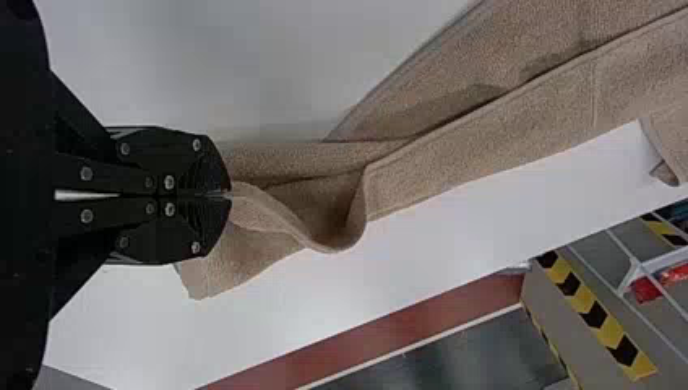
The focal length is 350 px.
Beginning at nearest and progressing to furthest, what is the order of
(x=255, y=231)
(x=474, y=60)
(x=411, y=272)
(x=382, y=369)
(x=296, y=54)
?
1. (x=296, y=54)
2. (x=474, y=60)
3. (x=255, y=231)
4. (x=411, y=272)
5. (x=382, y=369)

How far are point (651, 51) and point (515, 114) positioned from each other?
119 mm

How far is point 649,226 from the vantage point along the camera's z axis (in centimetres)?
200.4

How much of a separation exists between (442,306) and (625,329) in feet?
3.348

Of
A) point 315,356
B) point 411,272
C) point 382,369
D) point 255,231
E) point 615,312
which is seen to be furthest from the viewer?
point 382,369

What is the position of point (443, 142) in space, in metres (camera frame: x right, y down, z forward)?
(0.081, -0.044, 0.302)

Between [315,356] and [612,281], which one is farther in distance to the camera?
[315,356]

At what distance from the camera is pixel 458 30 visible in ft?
0.804

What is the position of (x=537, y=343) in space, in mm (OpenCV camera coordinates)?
(1998, 1590, 3702)

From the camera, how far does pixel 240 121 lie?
25.1 cm

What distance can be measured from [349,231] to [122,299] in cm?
22.4

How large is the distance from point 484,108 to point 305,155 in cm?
15.2

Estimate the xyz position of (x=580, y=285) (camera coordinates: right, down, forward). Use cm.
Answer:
(126.1, 50.0, 190.7)

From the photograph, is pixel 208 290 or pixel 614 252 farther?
pixel 614 252

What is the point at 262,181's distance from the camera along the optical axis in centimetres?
28.4

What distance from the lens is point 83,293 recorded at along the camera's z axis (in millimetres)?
309

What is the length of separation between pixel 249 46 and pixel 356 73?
0.240ft

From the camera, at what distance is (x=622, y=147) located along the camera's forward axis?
1.252ft

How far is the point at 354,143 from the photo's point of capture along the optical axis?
281mm

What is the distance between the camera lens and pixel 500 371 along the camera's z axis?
13.457 ft

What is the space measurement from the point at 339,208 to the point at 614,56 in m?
0.259

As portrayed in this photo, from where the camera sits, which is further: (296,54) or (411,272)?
(411,272)

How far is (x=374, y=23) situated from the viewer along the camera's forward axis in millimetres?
228
